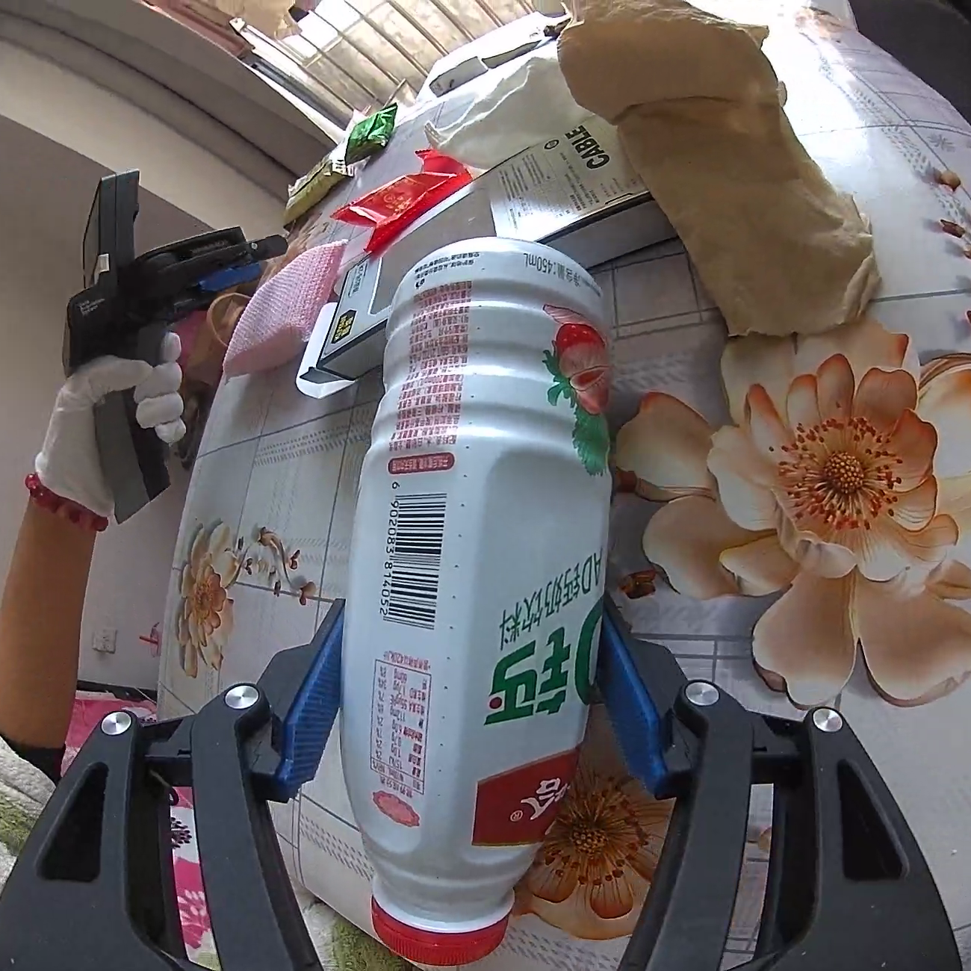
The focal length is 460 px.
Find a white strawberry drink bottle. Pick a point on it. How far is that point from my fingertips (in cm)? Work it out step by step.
Where the fingertips would meet: at (471, 620), depth ≈ 12.9 cm
White strawberry drink bottle: at (482, 500), depth ≈ 8.5 cm
Ahead = object depth − fingertip depth = 8.5 − 12.9 = -4.4 cm
Right of the fingertips ≈ 0.2 cm
Down from the fingertips ≈ -3.5 cm
Straight-line distance = √(ahead² + right² + down²) = √((-4.4)² + 0.2² + (-3.5)²) = 5.6 cm
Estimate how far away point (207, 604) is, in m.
0.267
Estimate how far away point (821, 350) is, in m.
0.099
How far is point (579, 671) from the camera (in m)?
0.090
